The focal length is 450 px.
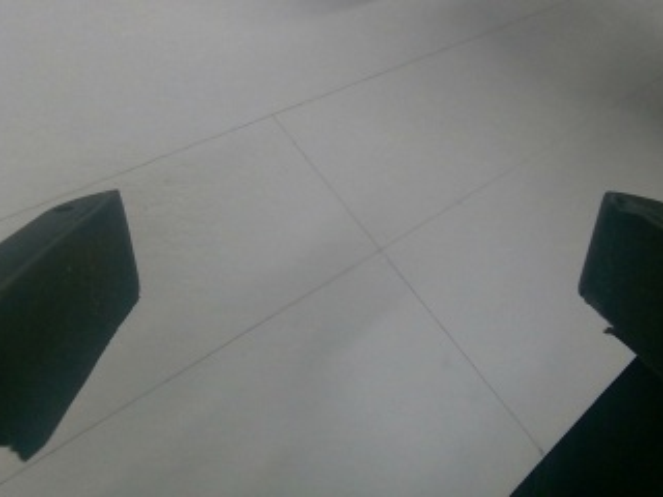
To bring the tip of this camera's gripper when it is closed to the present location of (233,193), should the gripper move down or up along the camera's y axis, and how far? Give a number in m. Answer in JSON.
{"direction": "up", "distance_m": 0.021}

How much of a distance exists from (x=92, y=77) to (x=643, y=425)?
0.998ft

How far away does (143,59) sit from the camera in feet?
0.777

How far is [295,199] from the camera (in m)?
0.215

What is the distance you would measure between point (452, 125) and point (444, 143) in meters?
0.017

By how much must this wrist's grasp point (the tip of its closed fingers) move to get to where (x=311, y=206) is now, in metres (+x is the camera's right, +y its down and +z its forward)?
(-0.014, -0.016, 0.107)

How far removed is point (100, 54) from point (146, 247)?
11.8 centimetres

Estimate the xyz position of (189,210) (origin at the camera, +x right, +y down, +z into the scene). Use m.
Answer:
(-0.063, -0.017, 0.201)

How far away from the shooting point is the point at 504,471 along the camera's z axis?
0.573ft

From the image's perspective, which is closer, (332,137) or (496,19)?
(332,137)

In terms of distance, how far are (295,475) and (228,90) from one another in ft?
0.616

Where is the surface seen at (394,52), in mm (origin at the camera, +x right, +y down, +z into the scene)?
(39, -122, 280)

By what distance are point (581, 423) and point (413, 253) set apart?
0.101 m

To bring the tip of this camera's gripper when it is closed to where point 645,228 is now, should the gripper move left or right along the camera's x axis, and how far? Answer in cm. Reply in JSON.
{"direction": "right", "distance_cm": 4.5}

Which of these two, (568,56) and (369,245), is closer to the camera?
(369,245)

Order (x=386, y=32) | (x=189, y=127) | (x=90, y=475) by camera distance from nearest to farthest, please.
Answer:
(x=90, y=475) → (x=189, y=127) → (x=386, y=32)

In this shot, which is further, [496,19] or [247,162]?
[496,19]

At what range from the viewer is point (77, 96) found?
0.217 metres

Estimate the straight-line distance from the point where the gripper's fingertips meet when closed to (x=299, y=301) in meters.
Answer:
0.089

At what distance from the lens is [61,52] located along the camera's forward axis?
22.8cm

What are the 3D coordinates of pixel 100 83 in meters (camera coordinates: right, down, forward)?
(-0.116, -0.083, 0.223)

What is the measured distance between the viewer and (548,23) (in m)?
0.330

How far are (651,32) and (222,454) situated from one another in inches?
16.86

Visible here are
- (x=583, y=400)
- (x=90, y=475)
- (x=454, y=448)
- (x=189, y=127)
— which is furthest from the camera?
(x=189, y=127)

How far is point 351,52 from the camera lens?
0.891 feet

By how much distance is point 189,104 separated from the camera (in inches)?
8.99

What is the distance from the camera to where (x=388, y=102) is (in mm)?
258
